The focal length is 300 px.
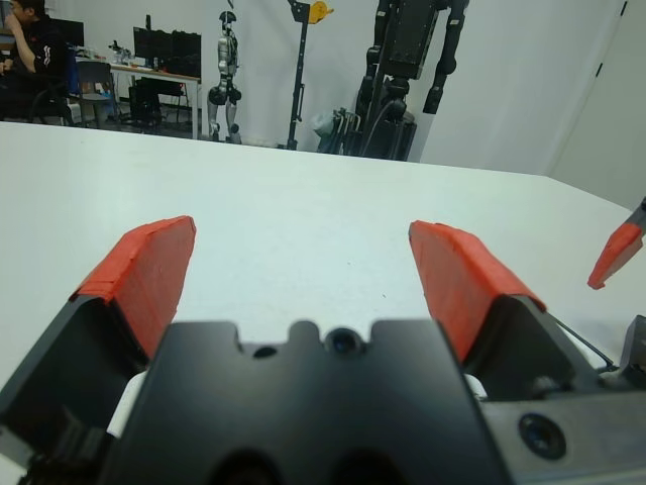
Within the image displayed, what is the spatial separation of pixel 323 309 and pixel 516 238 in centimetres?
31.6

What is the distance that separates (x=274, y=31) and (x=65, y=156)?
2.876 meters

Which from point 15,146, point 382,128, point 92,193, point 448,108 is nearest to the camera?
point 92,193

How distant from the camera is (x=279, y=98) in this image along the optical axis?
2903 mm

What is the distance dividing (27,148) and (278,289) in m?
0.487

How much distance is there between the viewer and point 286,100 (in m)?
2.913

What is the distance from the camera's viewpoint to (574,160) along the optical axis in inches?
95.95

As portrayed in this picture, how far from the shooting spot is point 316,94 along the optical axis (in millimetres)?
2897

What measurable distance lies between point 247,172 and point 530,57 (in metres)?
2.922

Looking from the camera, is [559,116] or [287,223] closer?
[287,223]

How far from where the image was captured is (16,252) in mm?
215

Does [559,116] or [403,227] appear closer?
[403,227]

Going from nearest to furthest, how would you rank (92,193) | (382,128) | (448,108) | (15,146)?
(92,193)
(15,146)
(382,128)
(448,108)

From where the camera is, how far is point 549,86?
2.372 m

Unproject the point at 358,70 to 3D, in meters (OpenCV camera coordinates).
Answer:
(0.495, -1.702, 2.792)

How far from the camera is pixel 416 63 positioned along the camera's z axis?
5.343 feet

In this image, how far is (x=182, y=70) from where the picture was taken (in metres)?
2.915

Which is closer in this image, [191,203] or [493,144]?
[191,203]

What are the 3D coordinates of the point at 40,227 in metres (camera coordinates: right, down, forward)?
(-0.219, -0.023, 0.249)

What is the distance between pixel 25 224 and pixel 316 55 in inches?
121.69

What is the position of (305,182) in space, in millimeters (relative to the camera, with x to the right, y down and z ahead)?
(0, -115, 480)

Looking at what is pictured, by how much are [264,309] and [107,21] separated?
13.156 feet

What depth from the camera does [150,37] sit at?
2801 mm
